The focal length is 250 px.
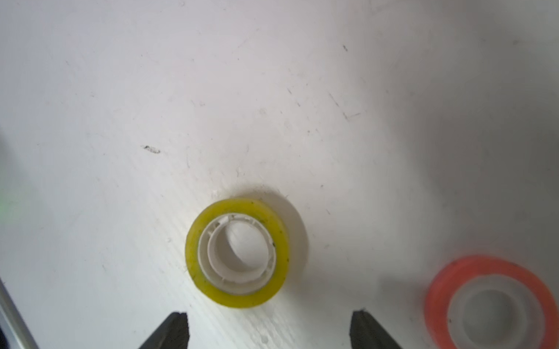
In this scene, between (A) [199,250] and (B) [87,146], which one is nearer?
(A) [199,250]

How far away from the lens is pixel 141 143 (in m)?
0.129

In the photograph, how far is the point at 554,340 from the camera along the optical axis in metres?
0.111

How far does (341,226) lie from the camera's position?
123 mm

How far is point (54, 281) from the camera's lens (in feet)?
0.425

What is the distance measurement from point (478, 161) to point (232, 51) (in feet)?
0.424

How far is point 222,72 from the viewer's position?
5.06 inches

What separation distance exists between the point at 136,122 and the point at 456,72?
0.161 meters

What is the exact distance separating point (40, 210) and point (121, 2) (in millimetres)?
117

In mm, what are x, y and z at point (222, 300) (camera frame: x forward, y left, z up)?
(107, 25, -52)

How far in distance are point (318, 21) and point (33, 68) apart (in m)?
0.160

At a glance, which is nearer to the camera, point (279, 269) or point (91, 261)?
point (279, 269)

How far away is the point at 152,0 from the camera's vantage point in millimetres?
132

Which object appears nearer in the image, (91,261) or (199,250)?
(199,250)

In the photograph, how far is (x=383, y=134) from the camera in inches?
4.85

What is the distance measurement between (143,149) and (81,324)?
0.097 m

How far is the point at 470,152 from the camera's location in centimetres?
12.1

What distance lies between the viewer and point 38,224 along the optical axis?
0.131 m

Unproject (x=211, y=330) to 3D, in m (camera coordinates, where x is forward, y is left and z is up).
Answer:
(0.123, 0.035, -0.075)

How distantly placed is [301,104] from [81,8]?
13.2cm

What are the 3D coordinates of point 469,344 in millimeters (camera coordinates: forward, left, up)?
(114, -85, -72)
